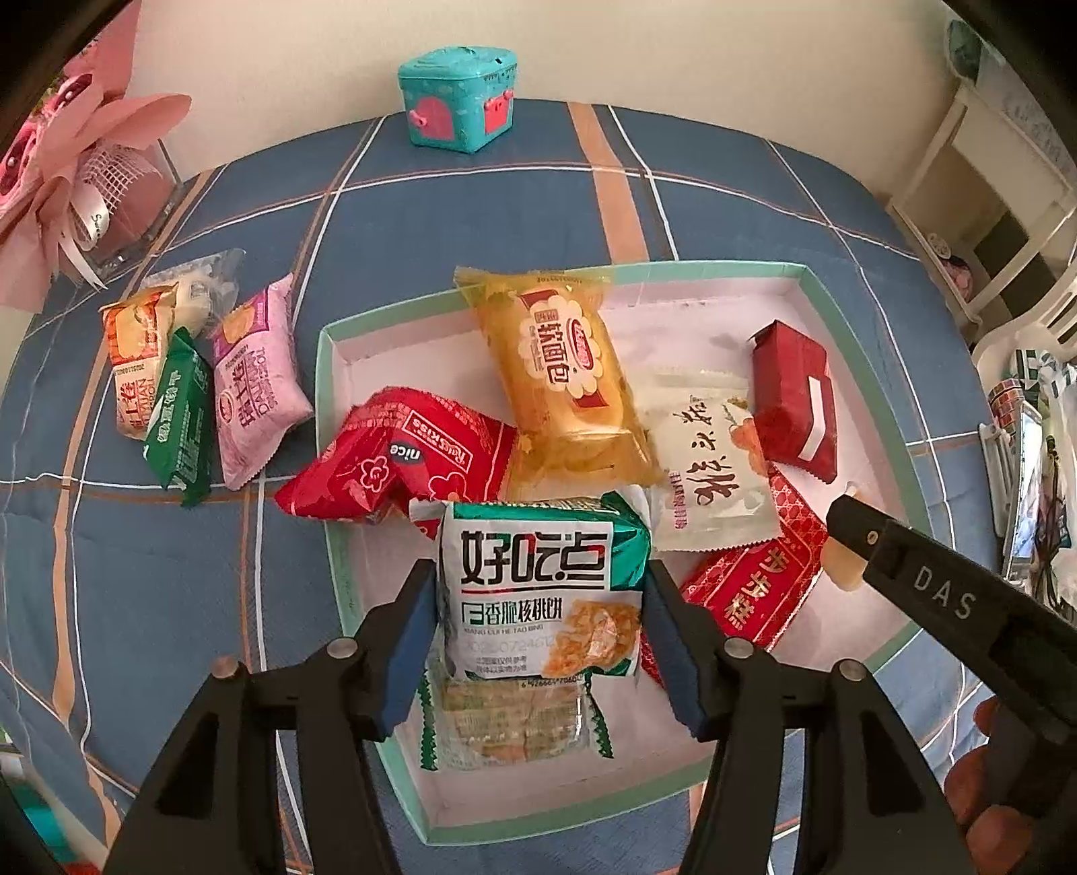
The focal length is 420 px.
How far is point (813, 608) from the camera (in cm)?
16.6
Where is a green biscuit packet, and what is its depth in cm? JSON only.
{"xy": [540, 584], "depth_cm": 10.7}
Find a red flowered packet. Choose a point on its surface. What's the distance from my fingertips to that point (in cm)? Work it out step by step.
Where the fingertips would meet: pixel (535, 570), depth ≈ 13.1 cm
Red flowered packet: pixel (405, 445), depth ≈ 13.1 cm
Ahead = object depth - fingertip depth = 13.1 - 13.1 = 0.0 cm
Right of the fingertips ≈ -4.2 cm
Down from the fingertips ≈ -4.0 cm
Total distance = √(ahead² + right² + down²) = √(0.0² + (-4.2)² + (-4.0)²) = 5.8 cm
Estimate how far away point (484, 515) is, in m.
0.106
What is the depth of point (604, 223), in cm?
23.4
